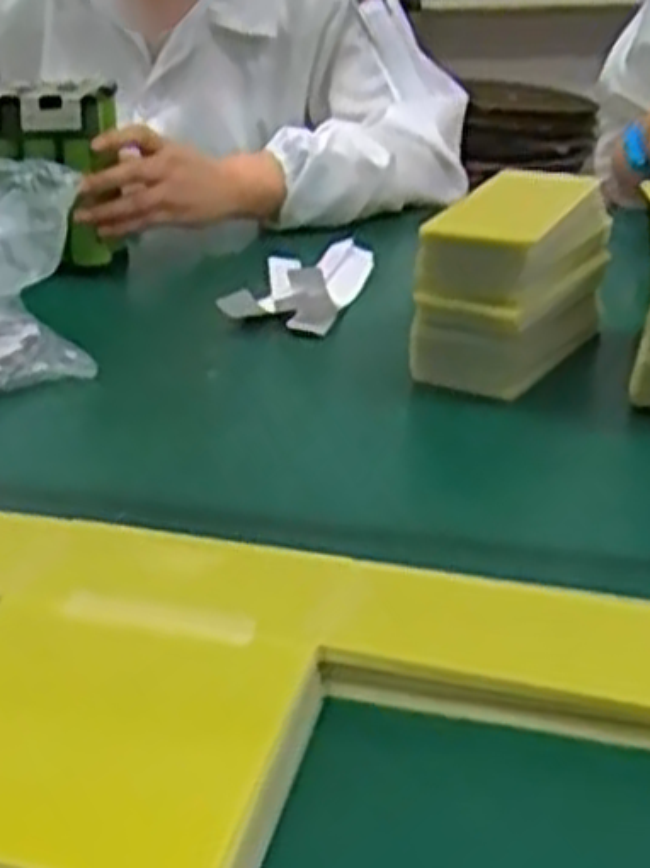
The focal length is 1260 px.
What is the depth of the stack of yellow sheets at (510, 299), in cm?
78.3
